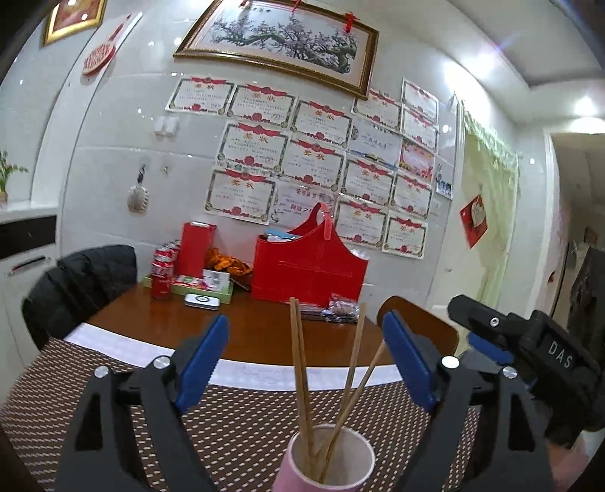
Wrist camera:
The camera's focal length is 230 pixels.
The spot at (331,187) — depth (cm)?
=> Roughly 96.9 centimeters.
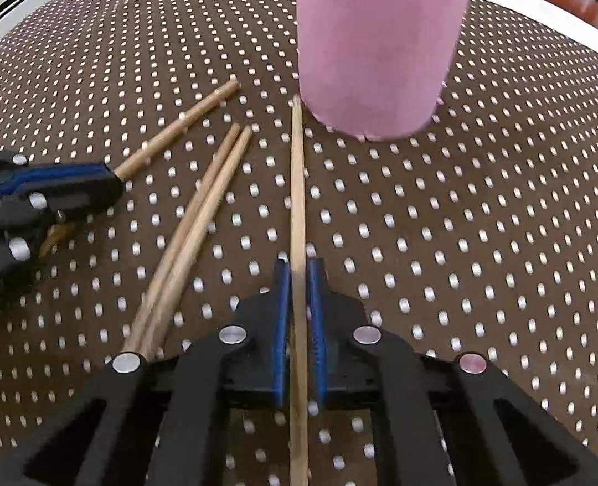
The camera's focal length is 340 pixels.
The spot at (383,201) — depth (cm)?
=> Roughly 14.4 centimeters.
